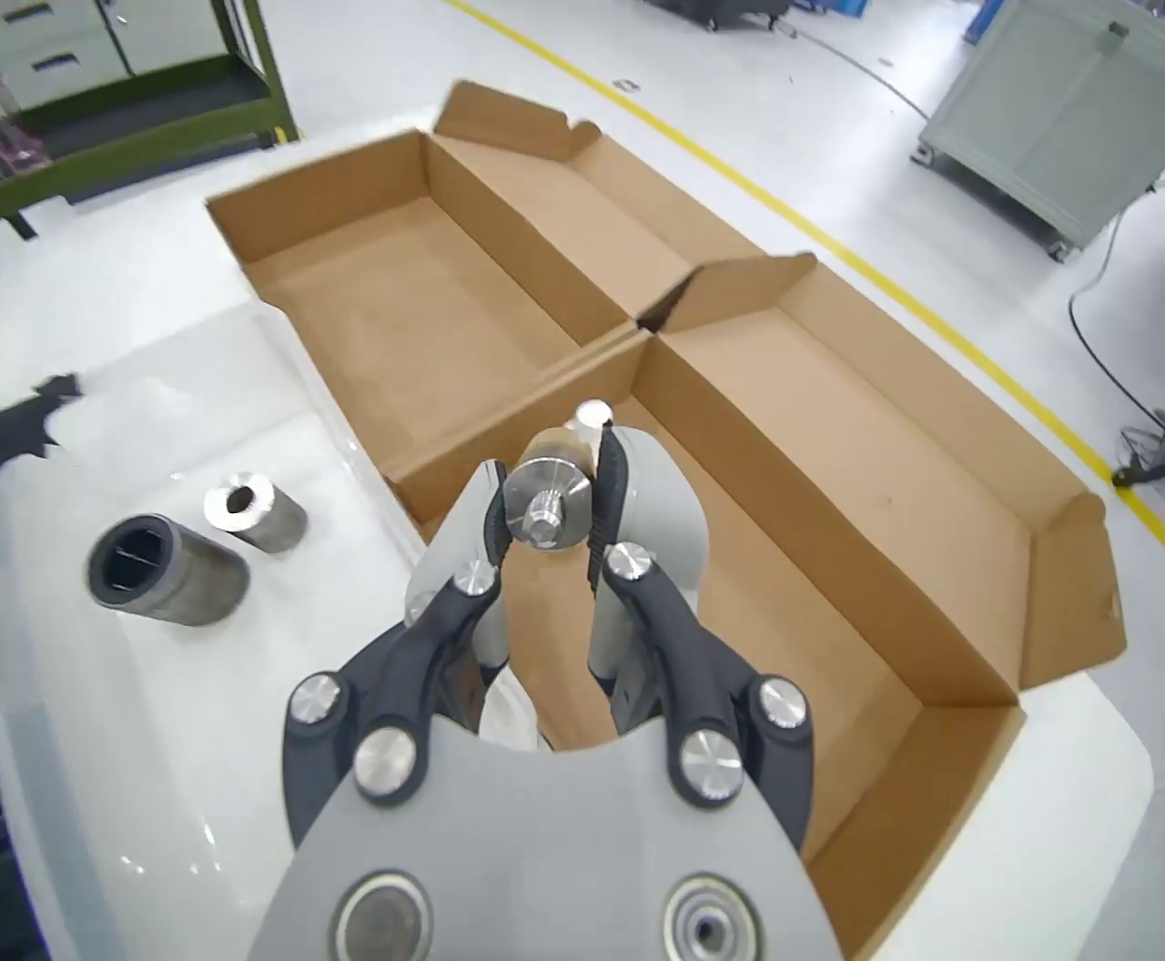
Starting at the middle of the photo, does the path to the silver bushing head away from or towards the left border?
towards
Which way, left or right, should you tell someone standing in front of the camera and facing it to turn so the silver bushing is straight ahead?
right
